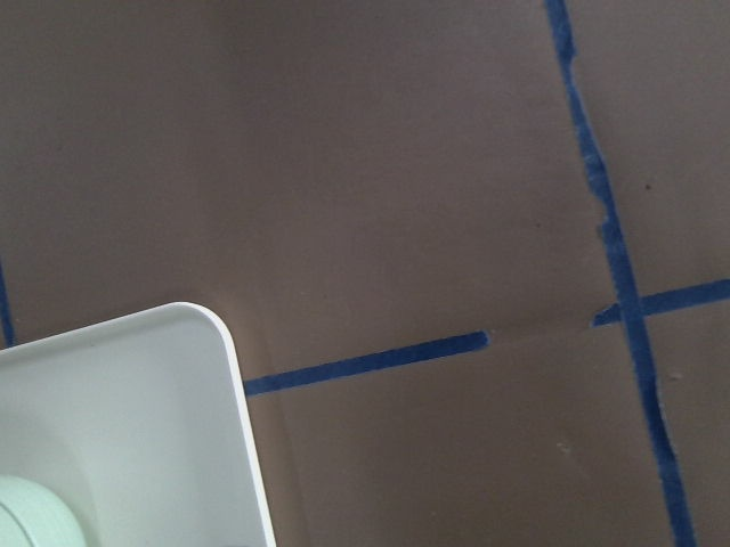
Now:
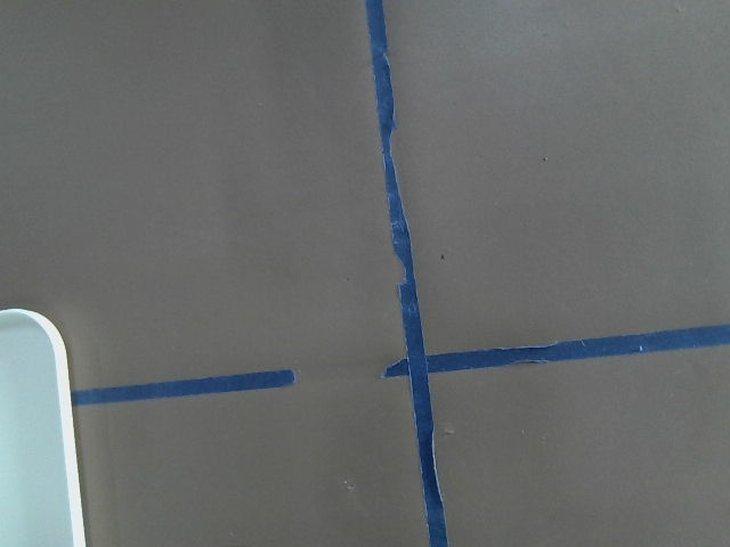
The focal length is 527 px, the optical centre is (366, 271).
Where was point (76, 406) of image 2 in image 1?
[247, 396]
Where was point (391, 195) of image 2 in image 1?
[579, 128]
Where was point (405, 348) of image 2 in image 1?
[615, 291]
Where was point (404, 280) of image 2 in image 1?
[605, 219]
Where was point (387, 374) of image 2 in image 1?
[596, 322]
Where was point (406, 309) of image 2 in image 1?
[611, 249]
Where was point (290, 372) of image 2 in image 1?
[482, 333]
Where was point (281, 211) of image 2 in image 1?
[452, 162]
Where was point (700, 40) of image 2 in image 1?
out of view
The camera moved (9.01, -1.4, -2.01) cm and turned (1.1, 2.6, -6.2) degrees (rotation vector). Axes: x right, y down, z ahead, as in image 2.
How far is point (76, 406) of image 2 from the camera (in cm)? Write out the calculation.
Match in image 1: (247, 396)
Lens distortion: small
Without the rotation = (247, 396) rotated by (-1.1, -2.6, 6.2) degrees = (207, 393)
Disparity in x = 207 − 76 = 131 px
Pixels from centre = 207 − 366 = -159 px
Depth = (focal length × move right − pixels from centre × move ahead) / disparity = (527 × 9.01 − (-159) × (-2.01)) / 131 = (4748.27 − 319.59) / 131 = 4428.68 / 131 = 33.8 cm
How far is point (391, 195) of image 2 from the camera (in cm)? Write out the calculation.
Match in image 1: (579, 128)
Lens distortion: small
Without the rotation = (579, 128) rotated by (-1.1, -2.6, 6.2) degrees = (564, 163)
Disparity in x = 564 − 391 = 173 px
Pixels from centre = 564 − 366 = 198 px
Depth = (focal length × move right − pixels from centre × move ahead) / disparity = (527 × 9.01 − 198 × (-2.01)) / 173 = (4748.27 − (-397.98)) / 173 = 5146.25 / 173 = 29.7 cm
